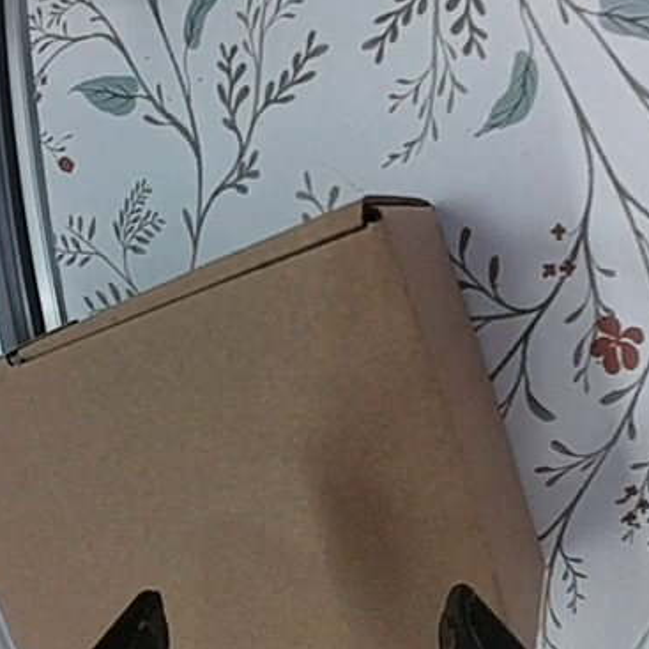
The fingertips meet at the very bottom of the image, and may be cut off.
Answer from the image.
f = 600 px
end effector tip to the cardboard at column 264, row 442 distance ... 3.7cm
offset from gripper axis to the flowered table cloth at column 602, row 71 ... Right by 8.0cm, up by 8.6cm
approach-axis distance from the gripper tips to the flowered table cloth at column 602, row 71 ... 8.8cm
